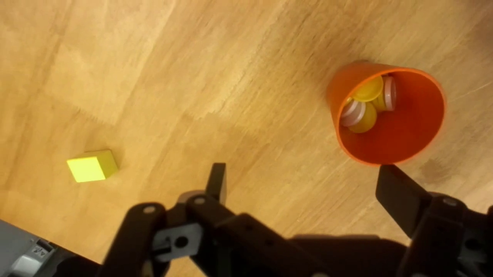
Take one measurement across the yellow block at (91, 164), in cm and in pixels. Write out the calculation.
Actual size ≈ 3.2 cm
Edges: (90, 152), (94, 181)
Apparent size = √((94 − 90)² + (181 − 152)²) = 29 px
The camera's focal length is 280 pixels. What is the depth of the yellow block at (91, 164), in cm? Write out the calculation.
Distance from the camera = focal length × actual size / apparent size = 280 × 3.2 / 29 = 30.9 cm
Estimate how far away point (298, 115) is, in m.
0.296
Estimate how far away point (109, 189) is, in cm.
35.0
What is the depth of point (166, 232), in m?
0.108
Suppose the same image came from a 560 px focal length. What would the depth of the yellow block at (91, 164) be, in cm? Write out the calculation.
Distance from the camera = focal length × actual size / apparent size = 560 × 3.2 / 29 = 61.8 cm
